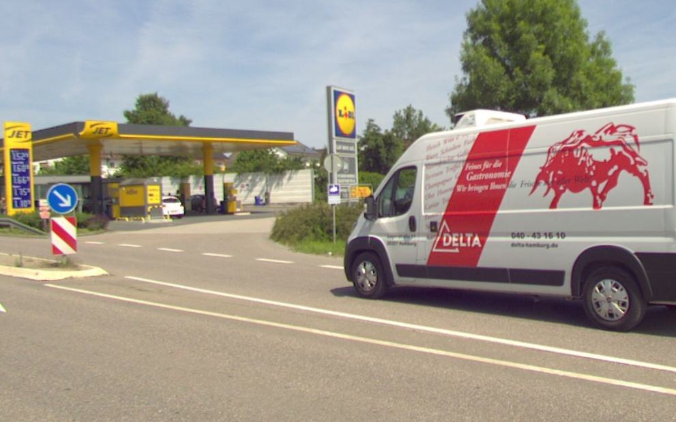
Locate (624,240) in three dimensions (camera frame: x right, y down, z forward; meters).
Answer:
(3.08, 0.32, 7.03)

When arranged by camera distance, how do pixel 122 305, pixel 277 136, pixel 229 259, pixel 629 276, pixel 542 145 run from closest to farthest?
pixel 629 276 < pixel 542 145 < pixel 122 305 < pixel 229 259 < pixel 277 136

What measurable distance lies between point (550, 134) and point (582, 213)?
1017 millimetres

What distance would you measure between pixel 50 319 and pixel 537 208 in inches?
249

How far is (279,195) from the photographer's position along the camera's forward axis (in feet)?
221

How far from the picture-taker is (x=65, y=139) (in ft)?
140

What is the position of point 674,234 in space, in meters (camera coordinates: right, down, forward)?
(3.44, 0.24, 6.64)

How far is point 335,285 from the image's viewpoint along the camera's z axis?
40.9 feet

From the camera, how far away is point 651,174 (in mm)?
6803

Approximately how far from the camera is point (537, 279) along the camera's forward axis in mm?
7903

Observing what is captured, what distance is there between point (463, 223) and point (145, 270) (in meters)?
9.83

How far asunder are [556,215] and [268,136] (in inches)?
1763

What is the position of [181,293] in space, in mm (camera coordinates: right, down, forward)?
(-2587, 1334, 11784)

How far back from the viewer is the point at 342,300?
10511 millimetres

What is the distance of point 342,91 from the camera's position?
95.7 ft

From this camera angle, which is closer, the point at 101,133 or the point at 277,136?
the point at 101,133

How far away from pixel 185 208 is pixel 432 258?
49813 mm

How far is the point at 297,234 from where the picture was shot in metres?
23.9

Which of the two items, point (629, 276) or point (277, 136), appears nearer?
point (629, 276)

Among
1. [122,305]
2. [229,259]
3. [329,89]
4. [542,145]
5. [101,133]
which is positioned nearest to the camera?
[542,145]

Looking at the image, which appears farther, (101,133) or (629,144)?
(101,133)

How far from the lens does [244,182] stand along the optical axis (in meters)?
69.2

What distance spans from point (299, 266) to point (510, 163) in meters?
9.13
